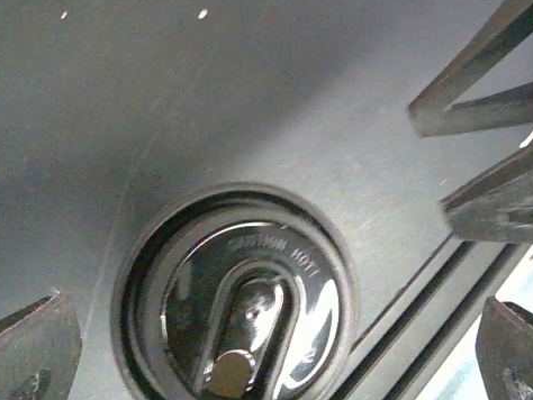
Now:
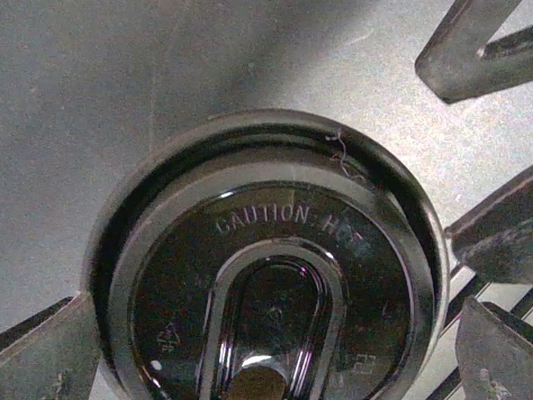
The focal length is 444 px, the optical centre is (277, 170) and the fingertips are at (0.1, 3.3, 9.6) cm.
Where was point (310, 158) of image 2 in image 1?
[290, 212]
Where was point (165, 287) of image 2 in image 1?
[189, 283]
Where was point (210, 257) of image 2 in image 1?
[223, 265]
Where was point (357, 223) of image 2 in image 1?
[314, 255]
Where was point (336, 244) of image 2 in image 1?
[301, 267]
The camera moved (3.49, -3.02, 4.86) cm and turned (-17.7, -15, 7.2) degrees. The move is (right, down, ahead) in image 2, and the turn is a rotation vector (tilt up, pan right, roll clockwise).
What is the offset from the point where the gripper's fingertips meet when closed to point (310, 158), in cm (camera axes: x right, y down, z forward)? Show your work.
In image 1: (290, 212)
Lens distortion: small
With the camera's turn undone = (290, 212) rotated by (17.7, 15, -7.2) degrees = (409, 62)
Parallax in x = 409 - 310 = 99 px
Pixels from centre = 409 - 277 = 132 px
Depth = (focal length * move right - pixels from centre * move ahead) / parallax = (444 * 3.49 - 132 * 4.86) / 99 = (1549.56 - 641.52) / 99 = 908.04 / 99 = 9.2 cm
Right of the camera = (x - centre x) * depth / focal length = (310 - 277) * 9.2 / 444 = 0.7 cm
Down from the camera = (y - centre y) * depth / focal length = (158 - 170) * 9.2 / 444 = -0.2 cm
Offset = (right, down, depth) - fingertips = (0.7, -0.2, 9.2) - (0.1, 3.3, 9.6) = (0.6, -3.5, -0.4) cm
Between the fingers? no
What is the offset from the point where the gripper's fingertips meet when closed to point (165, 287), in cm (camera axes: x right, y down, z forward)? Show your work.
In image 1: (189, 283)
Lens distortion: small
With the camera's turn undone = (189, 283) rotated by (17.7, 15, -7.2) degrees = (314, 145)
Parallax in x = 314 - 165 = 149 px
Pixels from centre = 314 - 277 = 37 px
Depth = (focal length * move right - pixels from centre * move ahead) / parallax = (444 * 3.49 - 37 * 4.86) / 149 = (1549.56 - 179.82) / 149 = 1369.74 / 149 = 9.2 cm
Right of the camera = (x - centre x) * depth / focal length = (165 - 277) * 9.2 / 444 = -2.3 cm
Down from the camera = (y - centre y) * depth / focal length = (287 - 170) * 9.2 / 444 = 2.4 cm
Offset = (right, down, depth) - fingertips = (-2.3, 2.4, 9.2) - (0.1, 3.3, 9.6) = (-2.4, -0.9, -0.4) cm
Between the fingers? maybe
